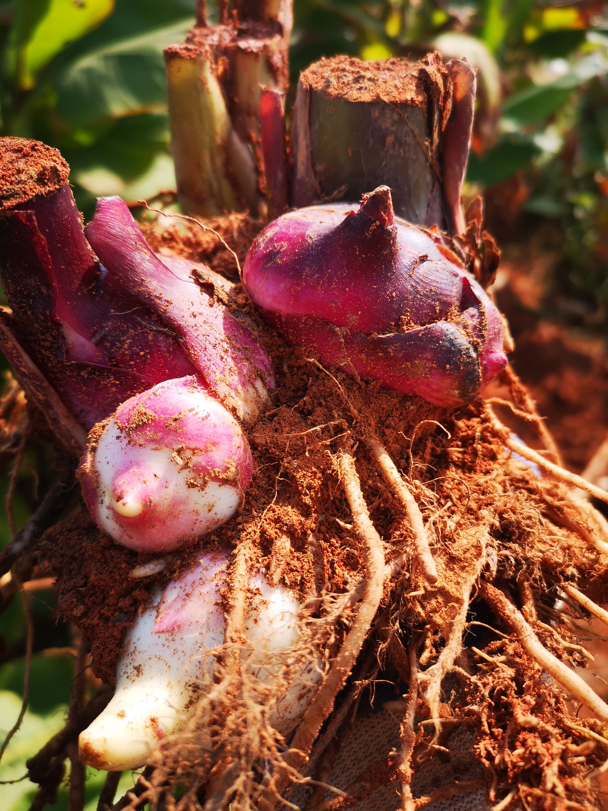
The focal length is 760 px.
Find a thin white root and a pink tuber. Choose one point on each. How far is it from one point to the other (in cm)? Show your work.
Thin white root: pixel (356, 630), depth ≈ 22.5 cm
Pink tuber: pixel (377, 300), depth ≈ 25.6 cm
Offset across the image ≈ 10.2 cm
Depth offset = 25.6 − 22.5 = 3.1 cm
Total distance = √(offset across the image² + depth offset²) = √(10.2² + 3.1²) = 10.7 cm
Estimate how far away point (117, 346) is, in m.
0.261
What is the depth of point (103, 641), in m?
0.244
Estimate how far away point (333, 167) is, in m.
0.303
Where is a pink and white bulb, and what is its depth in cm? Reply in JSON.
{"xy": [191, 664], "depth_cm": 22.9}
